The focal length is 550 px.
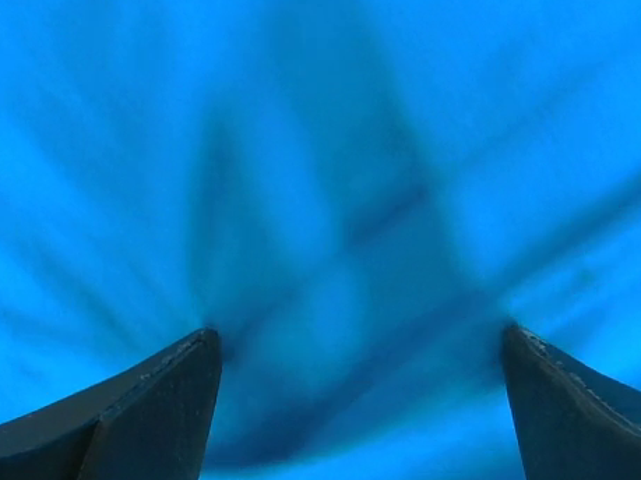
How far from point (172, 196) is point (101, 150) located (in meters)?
0.019

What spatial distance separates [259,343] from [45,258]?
58 millimetres

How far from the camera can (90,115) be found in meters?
0.129

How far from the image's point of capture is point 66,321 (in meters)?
0.144

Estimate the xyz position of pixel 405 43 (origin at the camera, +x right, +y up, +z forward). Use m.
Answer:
(0.019, 0.042, 0.119)

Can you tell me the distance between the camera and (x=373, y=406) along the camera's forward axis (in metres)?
0.142

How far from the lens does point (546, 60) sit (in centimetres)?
11.7

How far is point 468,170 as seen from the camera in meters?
0.124

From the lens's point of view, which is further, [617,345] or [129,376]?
[617,345]

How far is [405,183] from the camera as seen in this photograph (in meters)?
0.126

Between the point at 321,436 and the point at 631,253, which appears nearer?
the point at 631,253

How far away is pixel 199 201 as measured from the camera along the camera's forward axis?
133 millimetres

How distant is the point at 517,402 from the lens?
0.132 m

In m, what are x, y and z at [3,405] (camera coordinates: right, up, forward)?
(-0.086, -0.045, 0.150)

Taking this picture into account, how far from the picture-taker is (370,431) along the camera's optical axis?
0.144m

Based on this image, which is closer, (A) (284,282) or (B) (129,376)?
(B) (129,376)

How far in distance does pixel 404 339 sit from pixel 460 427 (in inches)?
1.19

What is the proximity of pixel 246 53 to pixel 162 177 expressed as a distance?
35mm

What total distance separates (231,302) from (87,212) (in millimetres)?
41

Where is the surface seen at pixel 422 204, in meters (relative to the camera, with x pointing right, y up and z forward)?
(0.024, 0.008, 0.127)
